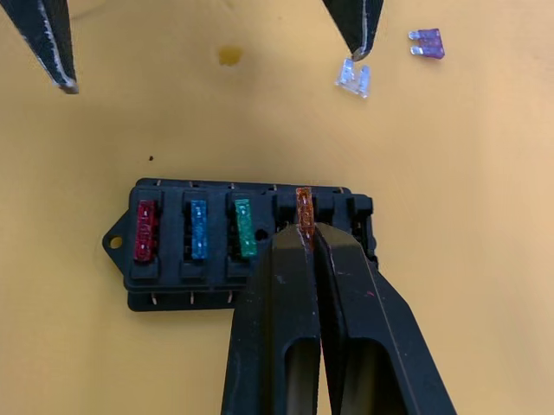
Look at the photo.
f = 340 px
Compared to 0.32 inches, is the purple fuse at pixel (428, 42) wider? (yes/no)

yes

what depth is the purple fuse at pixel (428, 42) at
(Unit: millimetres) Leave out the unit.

195

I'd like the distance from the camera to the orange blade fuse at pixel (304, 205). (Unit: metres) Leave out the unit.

0.106

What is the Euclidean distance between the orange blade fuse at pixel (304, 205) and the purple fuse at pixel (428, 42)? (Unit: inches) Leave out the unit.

6.0

